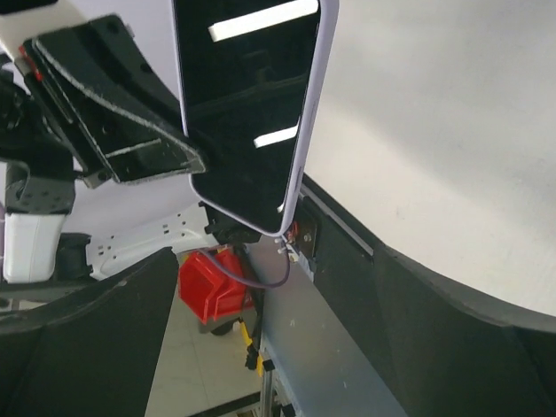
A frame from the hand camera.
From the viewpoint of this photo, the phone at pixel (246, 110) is 16.8cm away.
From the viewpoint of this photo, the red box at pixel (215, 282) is 86.4cm away.
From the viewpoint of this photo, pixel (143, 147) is 23.2cm away.
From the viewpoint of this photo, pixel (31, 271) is 44.9cm away.
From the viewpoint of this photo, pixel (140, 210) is 83.2cm away.
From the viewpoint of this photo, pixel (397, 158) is 34.8cm away.
